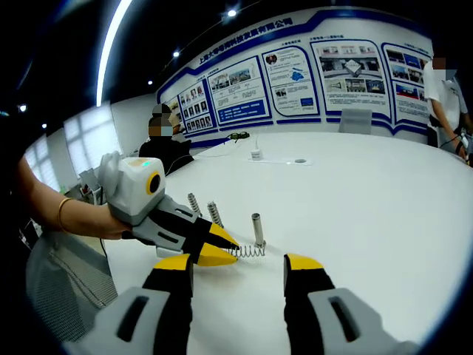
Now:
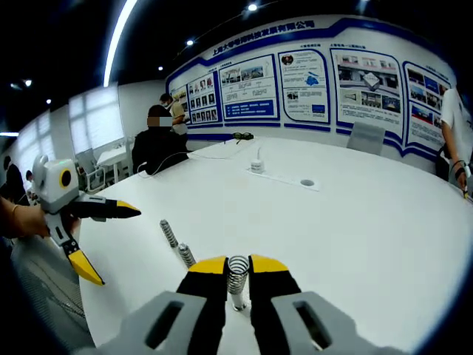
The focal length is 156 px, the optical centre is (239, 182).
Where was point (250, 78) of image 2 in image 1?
[239, 81]
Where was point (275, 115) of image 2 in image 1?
[267, 114]
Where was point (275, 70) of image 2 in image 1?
[261, 71]
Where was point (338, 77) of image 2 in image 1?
[322, 68]
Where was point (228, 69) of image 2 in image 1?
[216, 75]
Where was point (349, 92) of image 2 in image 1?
[333, 82]
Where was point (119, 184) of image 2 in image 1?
hidden
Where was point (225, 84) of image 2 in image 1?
[215, 90]
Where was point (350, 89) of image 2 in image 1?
[334, 79]
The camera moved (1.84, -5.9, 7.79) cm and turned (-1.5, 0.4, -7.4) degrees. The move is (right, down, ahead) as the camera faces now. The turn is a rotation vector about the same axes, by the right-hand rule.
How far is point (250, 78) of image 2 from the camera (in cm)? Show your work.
In image 1: (239, 81)
Lens distortion: too large to triangulate
Depth by eye ≈ 209.1 cm
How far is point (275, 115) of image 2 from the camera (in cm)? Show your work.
In image 1: (267, 114)
Lens distortion: too large to triangulate
Depth by eye ≈ 216.2 cm
